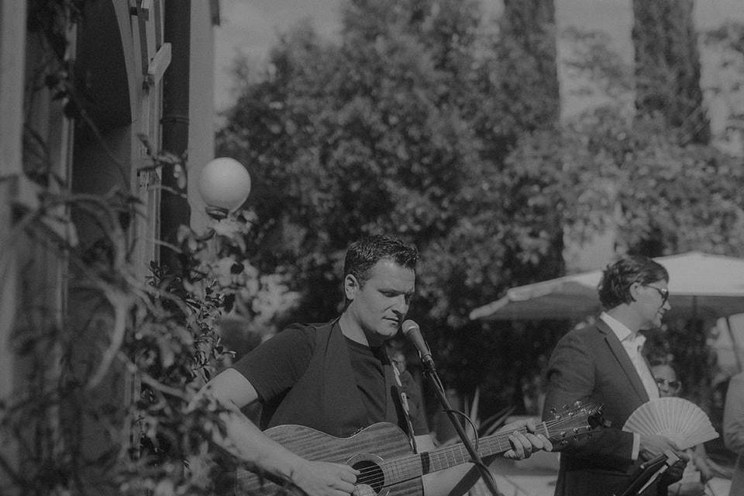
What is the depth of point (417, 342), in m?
3.606
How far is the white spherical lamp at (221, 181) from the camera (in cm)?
514.5
